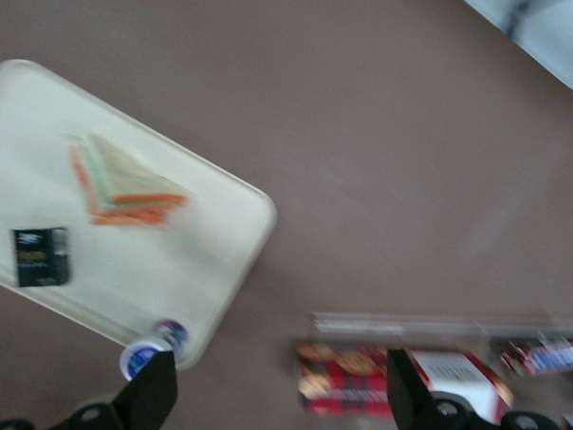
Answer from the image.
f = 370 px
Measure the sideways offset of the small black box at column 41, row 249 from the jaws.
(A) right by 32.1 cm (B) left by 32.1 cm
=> (B) left by 32.1 cm
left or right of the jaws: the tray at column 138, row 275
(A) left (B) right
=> (A) left
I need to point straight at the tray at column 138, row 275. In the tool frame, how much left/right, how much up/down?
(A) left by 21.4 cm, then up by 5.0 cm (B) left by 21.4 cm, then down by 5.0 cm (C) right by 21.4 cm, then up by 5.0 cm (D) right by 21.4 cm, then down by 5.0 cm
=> (B) left by 21.4 cm, then down by 5.0 cm
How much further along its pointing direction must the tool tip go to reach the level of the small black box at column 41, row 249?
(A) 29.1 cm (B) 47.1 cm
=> (A) 29.1 cm
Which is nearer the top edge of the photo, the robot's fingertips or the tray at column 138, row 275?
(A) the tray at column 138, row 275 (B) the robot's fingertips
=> (A) the tray at column 138, row 275
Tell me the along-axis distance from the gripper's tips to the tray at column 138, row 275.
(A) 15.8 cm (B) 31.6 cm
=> (B) 31.6 cm
